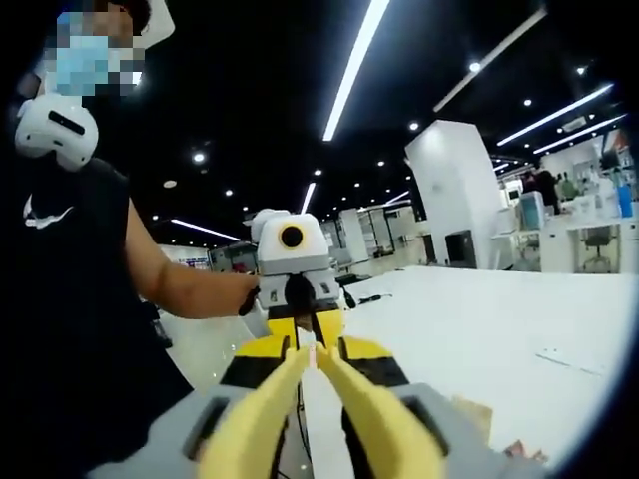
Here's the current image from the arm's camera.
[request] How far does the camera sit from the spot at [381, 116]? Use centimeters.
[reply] Approximately 246.9cm.
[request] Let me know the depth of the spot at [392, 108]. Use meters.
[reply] Roughly 2.283m from the viewpoint.
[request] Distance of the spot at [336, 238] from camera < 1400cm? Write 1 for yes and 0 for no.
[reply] 1
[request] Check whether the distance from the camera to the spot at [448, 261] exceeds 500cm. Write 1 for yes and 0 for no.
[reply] 0
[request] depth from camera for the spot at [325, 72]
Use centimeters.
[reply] 161.2cm or so.
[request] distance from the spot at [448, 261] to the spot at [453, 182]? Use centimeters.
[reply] 120.6cm or so.
